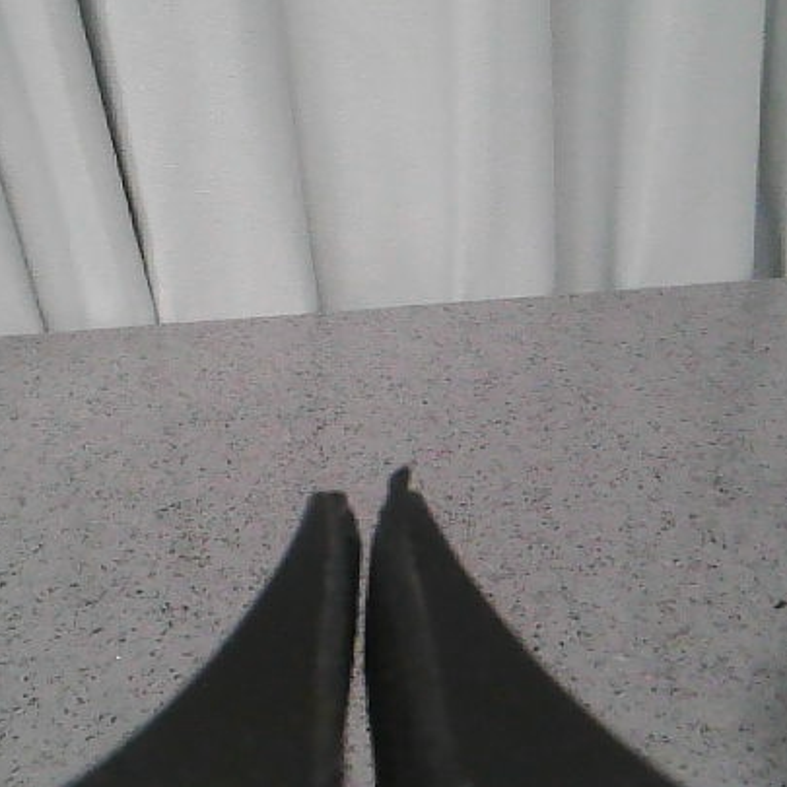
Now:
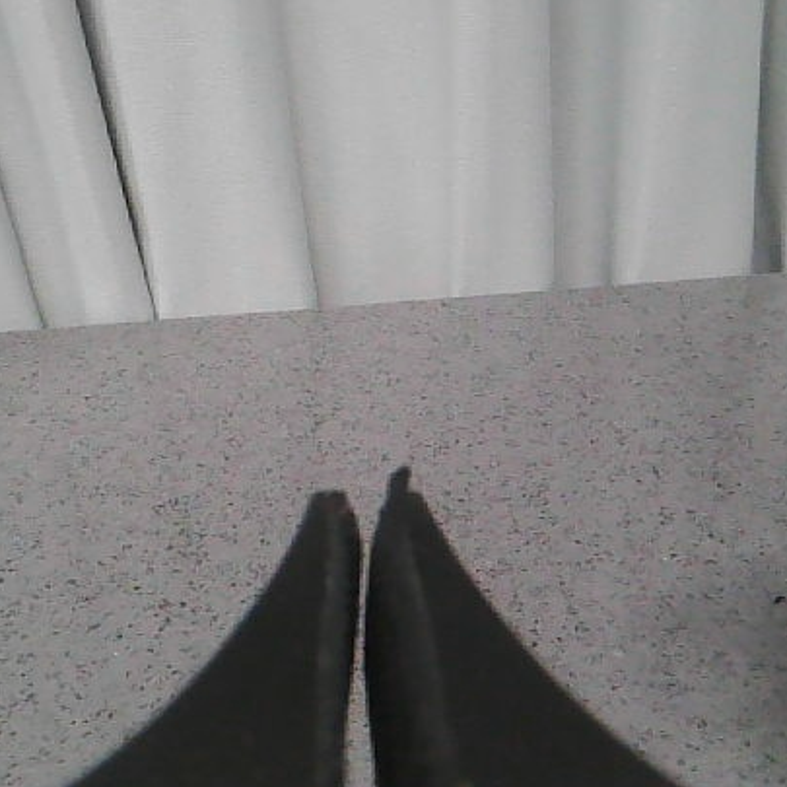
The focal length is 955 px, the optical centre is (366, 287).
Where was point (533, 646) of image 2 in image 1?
[535, 650]
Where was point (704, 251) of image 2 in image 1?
[705, 255]
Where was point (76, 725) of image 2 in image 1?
[79, 729]
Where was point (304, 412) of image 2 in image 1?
[306, 417]
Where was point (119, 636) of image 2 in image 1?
[122, 640]
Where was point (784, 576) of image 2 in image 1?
[786, 580]
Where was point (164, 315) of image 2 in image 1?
[165, 319]
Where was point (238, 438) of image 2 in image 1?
[240, 442]
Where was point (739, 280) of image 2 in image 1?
[741, 285]
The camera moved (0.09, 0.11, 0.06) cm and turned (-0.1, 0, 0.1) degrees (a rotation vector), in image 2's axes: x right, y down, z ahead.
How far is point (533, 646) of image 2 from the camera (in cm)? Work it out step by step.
Match in image 1: (535, 650)
Lens distortion: small
Corrected for the turn = (535, 650) rotated by (0.1, 0, -0.1) degrees = (536, 648)
Disparity in x = 536 − 533 = 3 px, too small to triangulate
Depth ≈ 38.1 cm
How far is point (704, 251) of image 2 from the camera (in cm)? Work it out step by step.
Match in image 1: (705, 255)
Lens distortion: small
Corrected for the turn = (705, 255) rotated by (0.1, 0, -0.1) degrees = (705, 253)
Disparity in y = 253 − 251 = 2 px, too small to triangulate
Depth ≈ 62.9 cm
